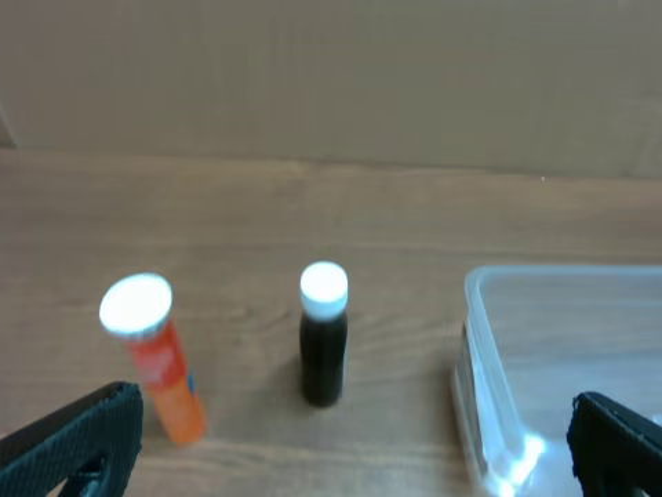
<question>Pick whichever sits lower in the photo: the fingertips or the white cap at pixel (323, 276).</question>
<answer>the fingertips</answer>
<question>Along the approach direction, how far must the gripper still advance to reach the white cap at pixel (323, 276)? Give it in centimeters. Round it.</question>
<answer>17 centimetres</answer>
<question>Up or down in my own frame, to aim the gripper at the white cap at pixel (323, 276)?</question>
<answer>down</answer>
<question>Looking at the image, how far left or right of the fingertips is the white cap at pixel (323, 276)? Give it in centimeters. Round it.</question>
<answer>2 centimetres to the left</answer>
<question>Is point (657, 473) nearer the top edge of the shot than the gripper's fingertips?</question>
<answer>no</answer>
